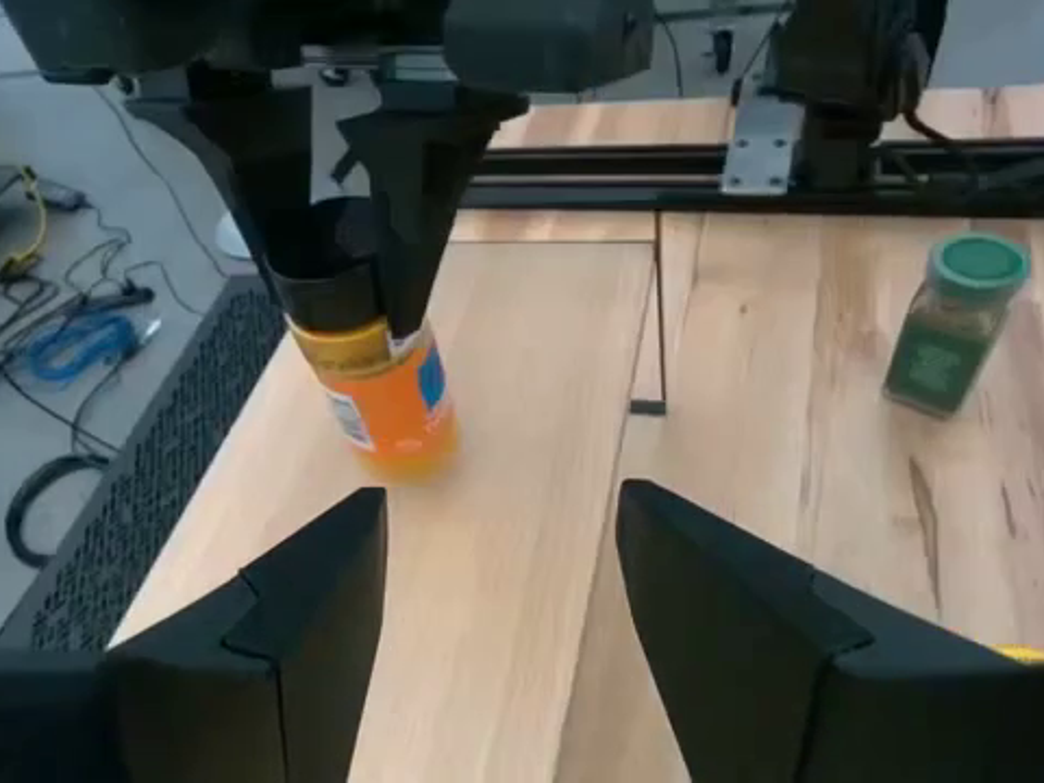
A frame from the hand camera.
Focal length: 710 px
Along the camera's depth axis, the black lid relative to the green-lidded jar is closer.
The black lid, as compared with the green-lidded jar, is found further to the left in the image.
